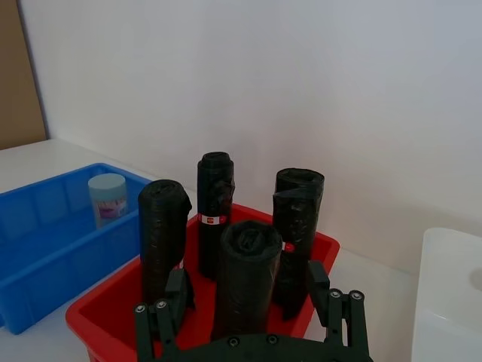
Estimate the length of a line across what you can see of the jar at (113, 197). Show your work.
Actual size ~ 4.7 cm
Opposite edges: (92, 202), (126, 195)
Size in the image = sqrt((126 - 92)**2 + (202 - 195)**2) = 35 px
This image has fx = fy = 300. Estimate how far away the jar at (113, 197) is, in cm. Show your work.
Distance from the camera = focal length * actual size / size in the image = 300 * 4.7 / 35 = 40.3 cm
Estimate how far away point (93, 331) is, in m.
0.226
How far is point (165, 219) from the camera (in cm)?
23.5
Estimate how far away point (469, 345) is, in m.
0.311
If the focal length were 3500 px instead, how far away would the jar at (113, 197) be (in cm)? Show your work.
Distance from the camera = focal length * actual size / size in the image = 3500 * 4.7 / 35 = 470.0 cm
